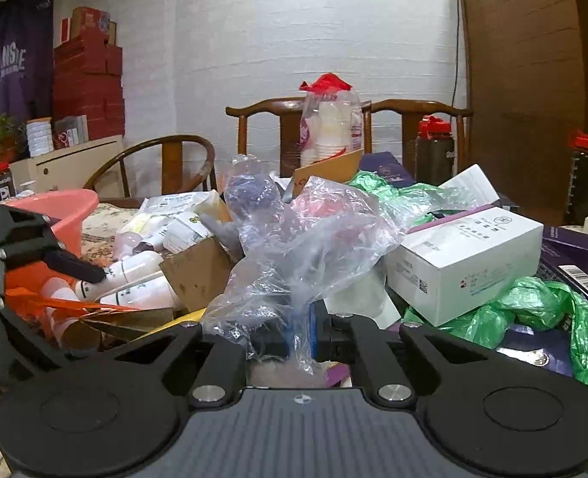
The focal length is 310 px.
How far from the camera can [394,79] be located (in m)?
1.228

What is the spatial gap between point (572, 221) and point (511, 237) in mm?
445

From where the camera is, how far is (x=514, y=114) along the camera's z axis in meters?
0.841

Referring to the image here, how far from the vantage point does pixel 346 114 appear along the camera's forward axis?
478 millimetres

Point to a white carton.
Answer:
(467, 260)

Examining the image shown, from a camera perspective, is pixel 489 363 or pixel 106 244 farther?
pixel 106 244

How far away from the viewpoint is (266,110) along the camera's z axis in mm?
1034

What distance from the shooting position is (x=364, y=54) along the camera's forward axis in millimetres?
1196

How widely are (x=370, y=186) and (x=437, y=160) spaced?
26.4 cm

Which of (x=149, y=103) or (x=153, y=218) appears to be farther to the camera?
(x=149, y=103)

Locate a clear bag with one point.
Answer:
[293, 243]

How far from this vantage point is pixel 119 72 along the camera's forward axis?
1393 mm

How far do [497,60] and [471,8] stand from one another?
36.0 cm

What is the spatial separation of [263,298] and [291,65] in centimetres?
138.7

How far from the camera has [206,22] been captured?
1.242 meters

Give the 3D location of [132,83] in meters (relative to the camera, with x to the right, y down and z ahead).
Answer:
(-0.898, -0.843, 1.433)

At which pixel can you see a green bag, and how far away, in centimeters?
(518, 311), 16.6 centimeters

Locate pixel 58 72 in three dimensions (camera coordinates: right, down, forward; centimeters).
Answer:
(-120.9, -82.2, 110.8)

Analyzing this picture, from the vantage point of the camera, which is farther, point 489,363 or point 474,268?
point 474,268

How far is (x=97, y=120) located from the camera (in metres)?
1.289
